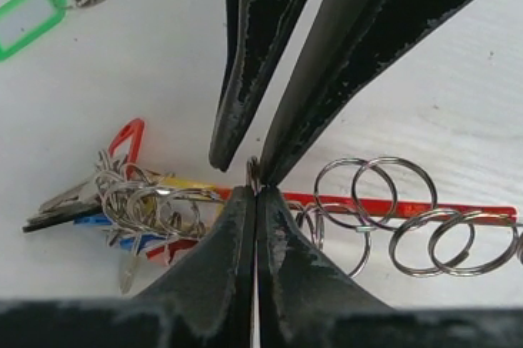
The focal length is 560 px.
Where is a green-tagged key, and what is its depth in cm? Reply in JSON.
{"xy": [25, 17], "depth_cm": 26.3}
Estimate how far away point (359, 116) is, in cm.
26.0
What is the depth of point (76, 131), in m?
0.252
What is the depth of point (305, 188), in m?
0.251
